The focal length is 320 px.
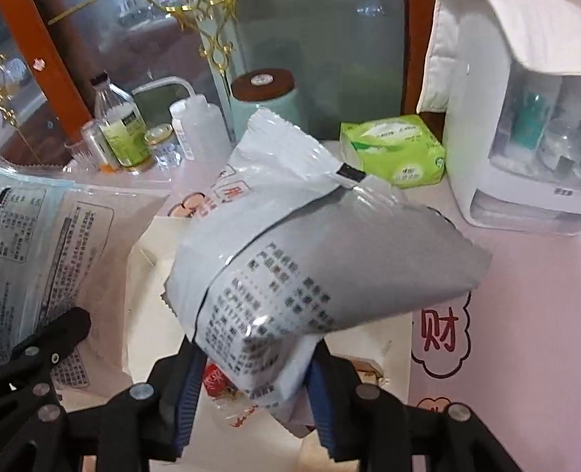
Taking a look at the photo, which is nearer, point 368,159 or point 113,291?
point 113,291

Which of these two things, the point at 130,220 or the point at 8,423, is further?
the point at 130,220

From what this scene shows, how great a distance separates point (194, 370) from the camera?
0.084m

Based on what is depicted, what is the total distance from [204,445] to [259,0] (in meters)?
0.553

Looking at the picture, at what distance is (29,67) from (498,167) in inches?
30.94

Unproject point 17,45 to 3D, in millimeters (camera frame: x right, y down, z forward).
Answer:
(-544, -414, 374)

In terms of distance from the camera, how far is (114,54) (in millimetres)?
423

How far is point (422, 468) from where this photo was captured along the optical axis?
0.214 metres

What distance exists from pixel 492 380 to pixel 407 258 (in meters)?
0.292

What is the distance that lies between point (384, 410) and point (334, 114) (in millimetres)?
512

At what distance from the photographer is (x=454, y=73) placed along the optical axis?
32.7 centimetres

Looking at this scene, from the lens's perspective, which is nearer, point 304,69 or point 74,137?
point 304,69

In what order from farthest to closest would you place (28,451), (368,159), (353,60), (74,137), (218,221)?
(74,137), (353,60), (368,159), (218,221), (28,451)

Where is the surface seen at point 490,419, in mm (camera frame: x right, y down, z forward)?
(209, 177, 230)

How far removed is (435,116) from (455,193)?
0.432 ft

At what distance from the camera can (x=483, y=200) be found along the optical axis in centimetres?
33.8

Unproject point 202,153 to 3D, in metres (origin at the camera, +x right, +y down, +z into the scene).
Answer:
(-0.132, -0.128, 0.459)

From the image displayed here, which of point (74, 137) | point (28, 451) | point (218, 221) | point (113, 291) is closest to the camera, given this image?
point (28, 451)

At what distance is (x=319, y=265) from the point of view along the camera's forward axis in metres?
0.078

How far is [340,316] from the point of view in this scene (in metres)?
0.077

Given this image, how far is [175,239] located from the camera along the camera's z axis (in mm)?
341

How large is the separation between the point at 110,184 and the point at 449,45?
1.302 feet

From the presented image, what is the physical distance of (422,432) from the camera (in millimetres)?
64
